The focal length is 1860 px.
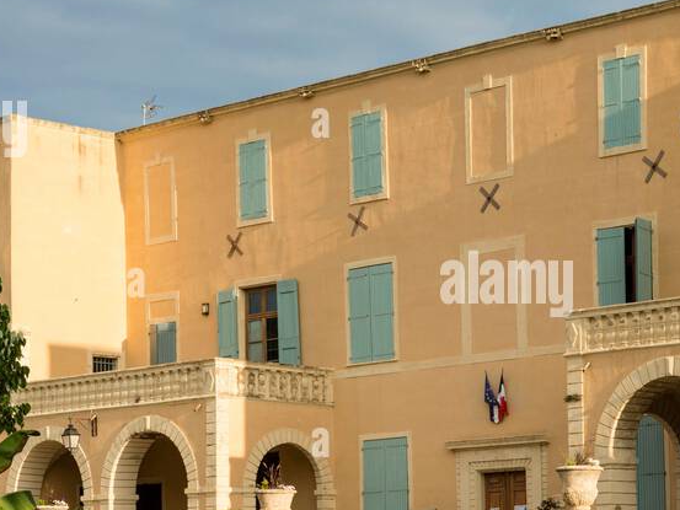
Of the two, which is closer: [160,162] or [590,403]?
[590,403]

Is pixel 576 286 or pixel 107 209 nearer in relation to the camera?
pixel 576 286

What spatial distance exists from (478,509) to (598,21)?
370 inches

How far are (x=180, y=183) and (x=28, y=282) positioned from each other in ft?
12.9

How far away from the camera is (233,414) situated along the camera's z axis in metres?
36.4

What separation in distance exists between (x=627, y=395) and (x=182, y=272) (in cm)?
1385

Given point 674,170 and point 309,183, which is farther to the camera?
point 309,183

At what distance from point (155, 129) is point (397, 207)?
748cm

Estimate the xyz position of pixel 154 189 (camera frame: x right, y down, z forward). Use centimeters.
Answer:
(-413, -145, 4227)

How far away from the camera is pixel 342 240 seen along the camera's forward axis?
38.4 meters

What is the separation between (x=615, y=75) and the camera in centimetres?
3409

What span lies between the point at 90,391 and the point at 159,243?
4271 mm

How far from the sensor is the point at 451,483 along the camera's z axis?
35413 mm

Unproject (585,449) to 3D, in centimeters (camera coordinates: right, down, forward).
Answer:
(409, 323, 3070)

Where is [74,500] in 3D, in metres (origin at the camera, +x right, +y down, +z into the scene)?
(-5.96, 5.54, 42.33)

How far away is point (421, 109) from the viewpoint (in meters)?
37.2

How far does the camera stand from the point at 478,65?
119 feet

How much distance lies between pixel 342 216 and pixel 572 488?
1291 cm

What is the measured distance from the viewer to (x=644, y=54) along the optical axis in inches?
1326

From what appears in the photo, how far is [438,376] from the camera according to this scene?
36060 mm

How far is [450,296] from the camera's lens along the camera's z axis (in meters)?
36.1
